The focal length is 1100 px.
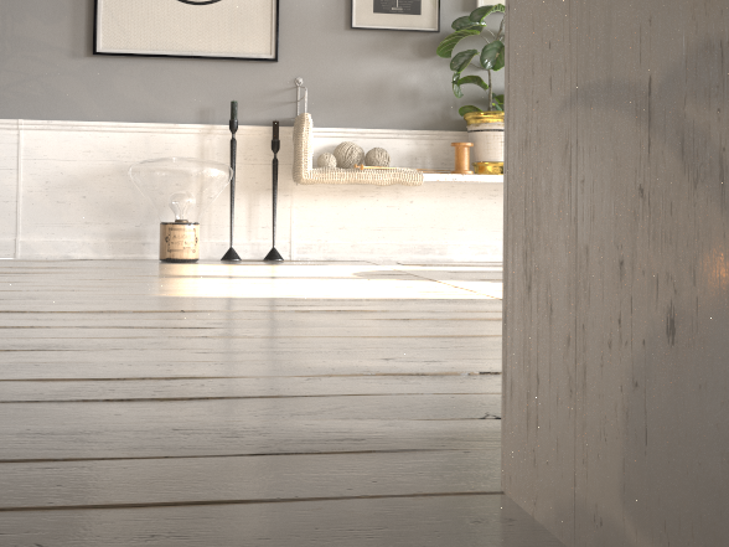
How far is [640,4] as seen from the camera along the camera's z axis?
65 centimetres

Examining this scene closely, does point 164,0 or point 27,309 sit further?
point 164,0

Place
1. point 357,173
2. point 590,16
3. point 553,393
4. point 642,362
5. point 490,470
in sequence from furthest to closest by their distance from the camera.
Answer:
point 357,173 > point 490,470 > point 553,393 > point 590,16 > point 642,362

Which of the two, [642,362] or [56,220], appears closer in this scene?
[642,362]

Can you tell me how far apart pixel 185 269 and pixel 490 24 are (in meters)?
1.96

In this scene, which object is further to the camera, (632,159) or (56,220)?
(56,220)

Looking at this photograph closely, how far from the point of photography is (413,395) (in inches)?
54.7

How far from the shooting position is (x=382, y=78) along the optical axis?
4.95 metres

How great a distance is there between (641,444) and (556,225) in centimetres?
19

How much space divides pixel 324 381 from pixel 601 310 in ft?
2.67

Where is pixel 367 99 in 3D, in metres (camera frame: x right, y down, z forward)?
(0.01, -0.79, 4.95)

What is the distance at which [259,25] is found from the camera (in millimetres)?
4818

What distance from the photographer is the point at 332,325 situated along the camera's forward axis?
7.24ft

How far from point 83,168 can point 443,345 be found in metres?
3.19

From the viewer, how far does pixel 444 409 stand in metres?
1.29

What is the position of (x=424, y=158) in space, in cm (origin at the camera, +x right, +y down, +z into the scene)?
(28, -53, 501)

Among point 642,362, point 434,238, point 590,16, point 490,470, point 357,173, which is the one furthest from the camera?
point 434,238

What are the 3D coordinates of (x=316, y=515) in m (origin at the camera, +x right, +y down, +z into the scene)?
(-0.04, 0.18, 0.85)

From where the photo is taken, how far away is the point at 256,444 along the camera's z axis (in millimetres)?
1084

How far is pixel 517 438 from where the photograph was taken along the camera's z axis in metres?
0.89

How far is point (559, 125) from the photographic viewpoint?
31.0 inches

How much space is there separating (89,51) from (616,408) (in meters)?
4.38

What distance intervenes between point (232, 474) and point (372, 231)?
403 cm
